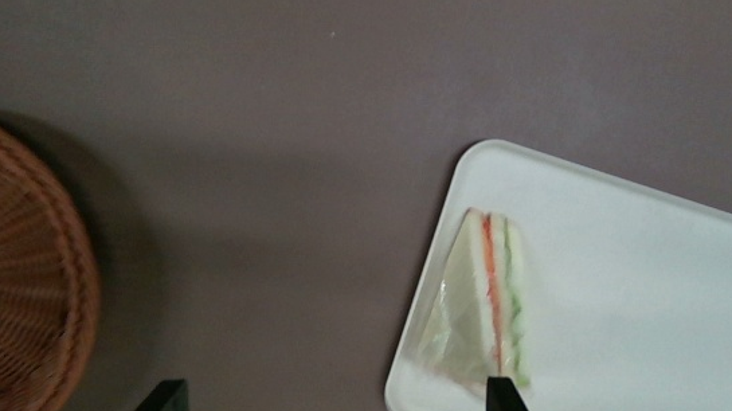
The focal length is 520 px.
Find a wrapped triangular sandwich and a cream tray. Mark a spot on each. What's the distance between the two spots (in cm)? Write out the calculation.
Wrapped triangular sandwich: pixel (482, 302), depth ~ 46.5 cm
Cream tray: pixel (676, 302), depth ~ 48.6 cm
Gap in the image plane ~ 18.5 cm
Depth gap = 48.6 - 46.5 = 2.1 cm
Straight-line distance = sqrt(gap in the image plane**2 + depth gap**2) = sqrt(18.5**2 + 2.1**2) = 18.6 cm
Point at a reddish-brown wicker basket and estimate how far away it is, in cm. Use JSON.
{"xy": [24, 290], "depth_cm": 41.4}
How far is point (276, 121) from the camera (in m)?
0.436
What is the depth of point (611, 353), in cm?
48.5
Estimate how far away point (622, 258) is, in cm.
47.6
